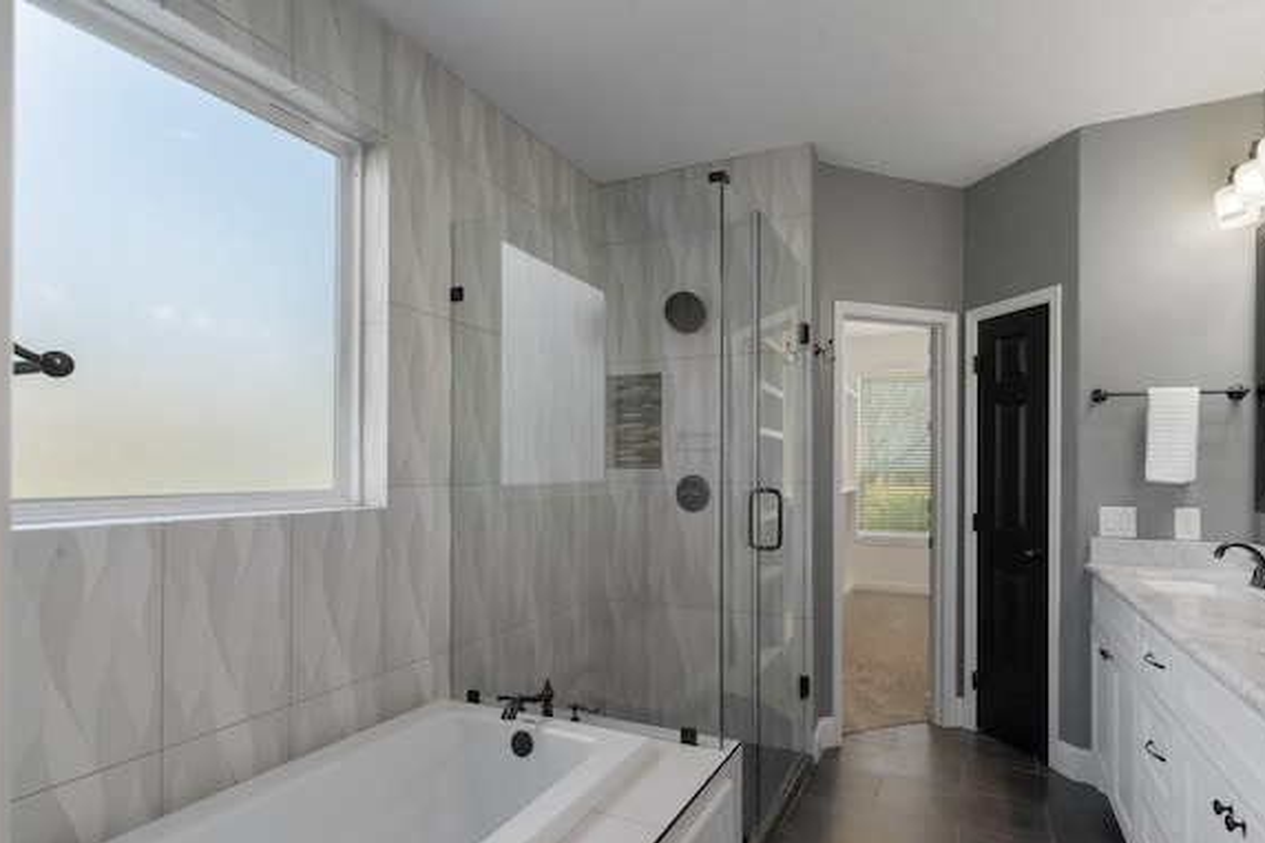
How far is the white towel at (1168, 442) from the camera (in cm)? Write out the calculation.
Opposite edges: (1175, 386), (1171, 485)
Physical size ≈ 37.2 cm
Apparent size = √((1175 − 1171)² + (485 − 386)²) = 99 px
Focal length ≈ 680 px
Distance from the camera = focal length × physical size / apparent size = 680 × 37.2 / 99 = 255.5 cm
